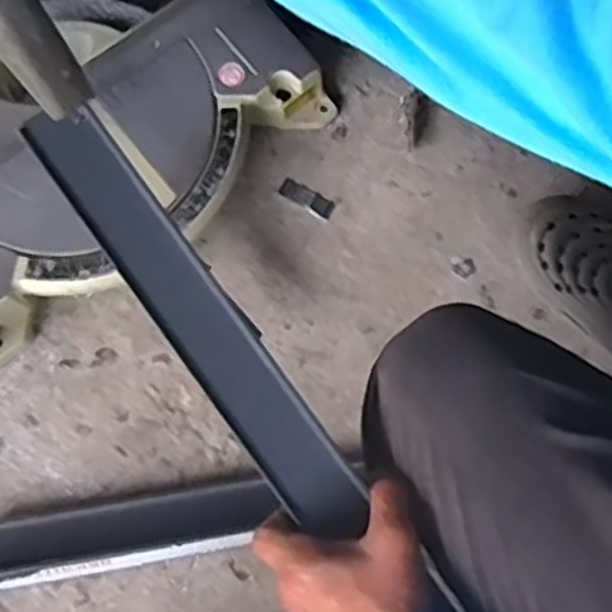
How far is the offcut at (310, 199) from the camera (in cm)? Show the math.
Opposite edges: (281, 183), (332, 213)
True size ≈ 6.3 cm
Apparent size = √((332 − 281)² + (213 − 183)²) = 59 px
Focal length ≈ 810 px
Distance from the camera = focal length × true size / apparent size = 810 × 6.3 / 59 = 86.5 cm
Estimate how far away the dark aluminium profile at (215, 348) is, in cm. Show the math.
Opposite edges: (59, 120), (352, 537)
True size ≈ 35.3 cm
Apparent size = √((352 − 59)² + (537 − 120)²) = 510 px
Distance from the camera = focal length × true size / apparent size = 810 × 35.3 / 510 = 56.1 cm
